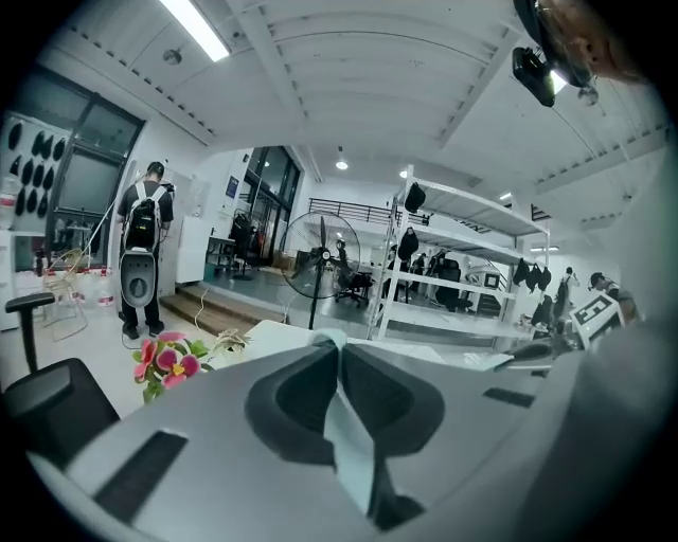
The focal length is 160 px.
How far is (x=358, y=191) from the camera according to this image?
7.183 m

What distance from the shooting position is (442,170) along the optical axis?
15.800 ft

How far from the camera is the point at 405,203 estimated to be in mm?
1238

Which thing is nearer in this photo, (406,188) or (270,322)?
(270,322)

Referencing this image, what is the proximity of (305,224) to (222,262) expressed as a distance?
116.64 inches

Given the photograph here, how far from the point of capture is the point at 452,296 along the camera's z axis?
2.456 meters

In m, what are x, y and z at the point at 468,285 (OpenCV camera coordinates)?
(1.155, 0.162, 1.187)

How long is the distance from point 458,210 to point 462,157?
3.127 ft

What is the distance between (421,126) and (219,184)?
11.781 feet

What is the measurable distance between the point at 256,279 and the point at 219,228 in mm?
1374

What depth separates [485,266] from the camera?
4.423 ft

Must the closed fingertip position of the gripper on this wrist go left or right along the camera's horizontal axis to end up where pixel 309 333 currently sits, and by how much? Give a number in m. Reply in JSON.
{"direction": "left", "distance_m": 0.114}

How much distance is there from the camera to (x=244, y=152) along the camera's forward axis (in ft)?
9.624

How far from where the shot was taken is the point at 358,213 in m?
7.357

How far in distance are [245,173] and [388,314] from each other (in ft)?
13.886

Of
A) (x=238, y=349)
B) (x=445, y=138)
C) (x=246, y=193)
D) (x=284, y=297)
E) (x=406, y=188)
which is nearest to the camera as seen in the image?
(x=238, y=349)

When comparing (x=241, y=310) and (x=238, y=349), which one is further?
(x=241, y=310)

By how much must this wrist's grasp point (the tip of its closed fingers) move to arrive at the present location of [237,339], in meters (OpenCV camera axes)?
(-0.237, 0.112, 0.202)

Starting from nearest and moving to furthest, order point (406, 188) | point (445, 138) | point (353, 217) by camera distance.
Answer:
point (406, 188) → point (445, 138) → point (353, 217)

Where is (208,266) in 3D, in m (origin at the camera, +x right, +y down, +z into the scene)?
(-2.251, -0.014, 2.327)

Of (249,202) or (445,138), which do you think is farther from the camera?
(249,202)

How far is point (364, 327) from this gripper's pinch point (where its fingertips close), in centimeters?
195.6

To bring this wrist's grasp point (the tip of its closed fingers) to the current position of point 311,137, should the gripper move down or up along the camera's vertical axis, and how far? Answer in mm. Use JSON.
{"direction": "up", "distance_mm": 1873}

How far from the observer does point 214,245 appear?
2.719 meters

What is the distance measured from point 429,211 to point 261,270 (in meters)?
4.512

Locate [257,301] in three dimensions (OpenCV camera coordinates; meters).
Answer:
(-1.119, 0.476, 2.069)

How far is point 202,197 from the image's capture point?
206.6 cm
